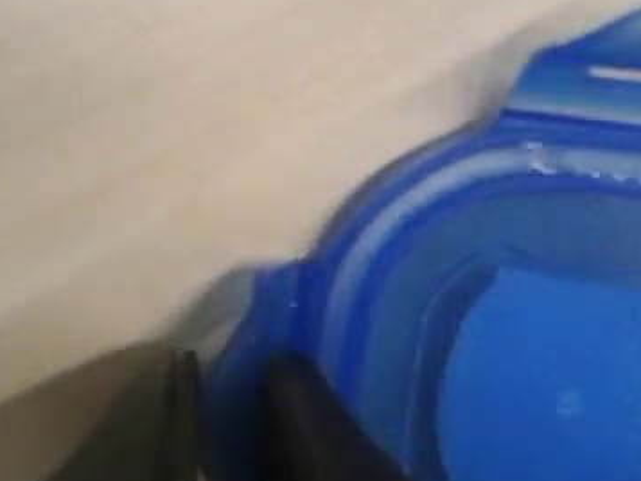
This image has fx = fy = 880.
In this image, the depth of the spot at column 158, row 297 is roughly 0.120 meters.
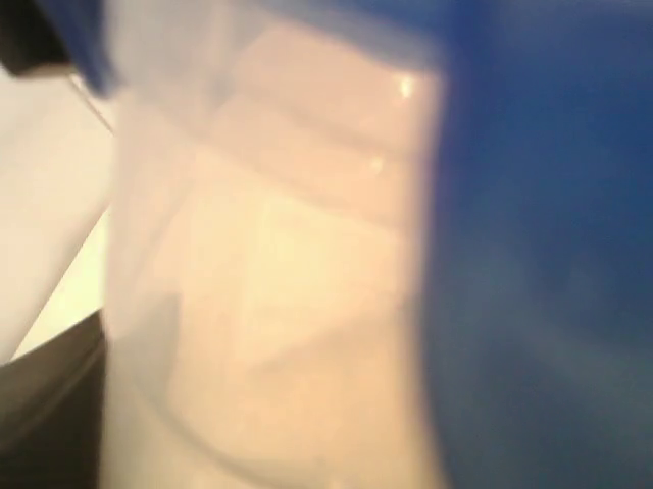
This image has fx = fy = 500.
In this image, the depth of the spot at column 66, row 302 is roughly 0.440 meters.
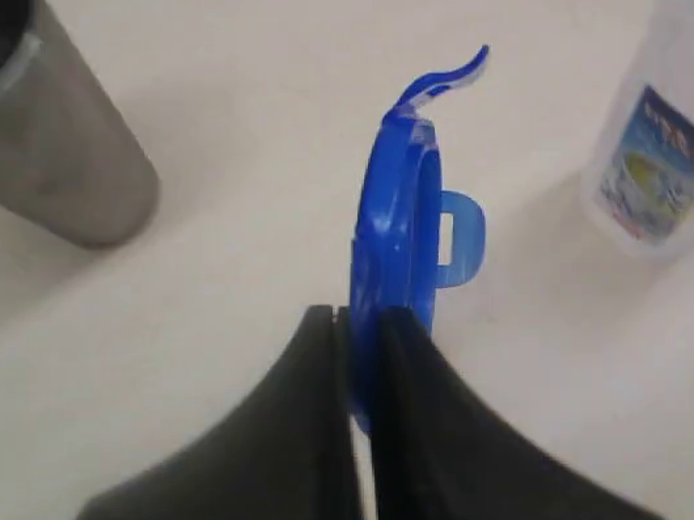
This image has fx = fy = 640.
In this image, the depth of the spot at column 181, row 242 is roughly 0.362 meters.
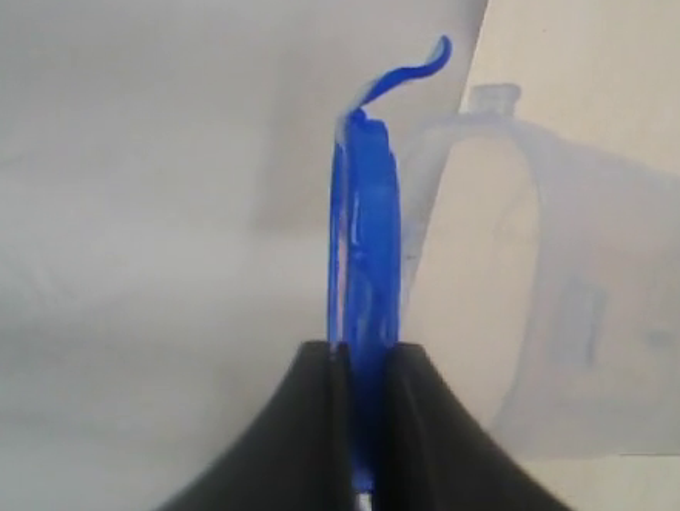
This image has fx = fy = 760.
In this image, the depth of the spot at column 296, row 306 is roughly 0.523 meters.
